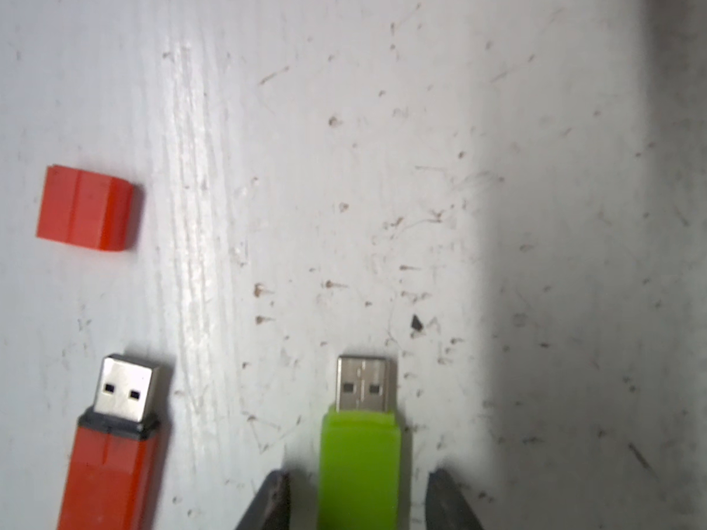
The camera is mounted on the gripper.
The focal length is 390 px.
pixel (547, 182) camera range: 10 centimetres.
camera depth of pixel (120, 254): 10 centimetres.
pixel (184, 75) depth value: 10 centimetres.
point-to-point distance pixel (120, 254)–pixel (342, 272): 5 centimetres.
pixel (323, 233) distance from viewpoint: 10 centimetres.
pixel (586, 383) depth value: 10 centimetres.
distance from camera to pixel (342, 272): 10 centimetres.
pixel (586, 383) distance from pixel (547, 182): 5 centimetres.
